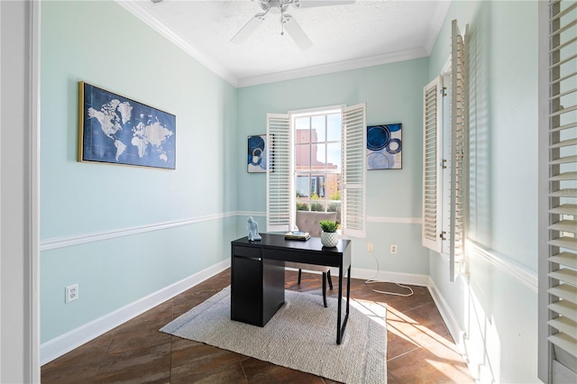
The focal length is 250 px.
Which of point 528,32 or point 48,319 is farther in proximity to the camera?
point 48,319

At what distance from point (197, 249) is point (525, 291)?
10.5 ft

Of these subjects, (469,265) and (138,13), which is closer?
(469,265)

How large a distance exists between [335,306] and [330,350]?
73cm

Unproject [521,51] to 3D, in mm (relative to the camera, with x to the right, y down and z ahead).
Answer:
(1120, -674, 1214)

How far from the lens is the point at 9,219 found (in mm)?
502

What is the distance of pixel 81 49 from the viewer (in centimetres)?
205

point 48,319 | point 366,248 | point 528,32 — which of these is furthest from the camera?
point 366,248

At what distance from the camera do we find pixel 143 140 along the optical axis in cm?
257

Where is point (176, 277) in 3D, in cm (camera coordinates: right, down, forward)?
(-134, 101, 301)

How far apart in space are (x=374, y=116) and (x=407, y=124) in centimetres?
43

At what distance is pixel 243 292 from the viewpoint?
233 cm

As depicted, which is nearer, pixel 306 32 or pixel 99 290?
pixel 99 290

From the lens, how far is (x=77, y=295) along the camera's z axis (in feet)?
6.65

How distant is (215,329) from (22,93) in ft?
7.34

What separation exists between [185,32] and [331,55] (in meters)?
1.85

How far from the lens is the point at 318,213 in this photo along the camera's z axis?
3.16 meters

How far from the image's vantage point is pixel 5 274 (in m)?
0.50

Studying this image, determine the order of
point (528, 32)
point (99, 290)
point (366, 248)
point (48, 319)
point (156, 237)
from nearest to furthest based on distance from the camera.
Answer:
point (528, 32) < point (48, 319) < point (99, 290) < point (156, 237) < point (366, 248)

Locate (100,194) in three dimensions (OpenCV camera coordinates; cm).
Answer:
(-163, 2, 220)

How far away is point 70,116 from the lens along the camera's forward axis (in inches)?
77.8

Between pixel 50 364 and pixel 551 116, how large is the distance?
10.1 ft

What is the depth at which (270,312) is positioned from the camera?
2406 millimetres
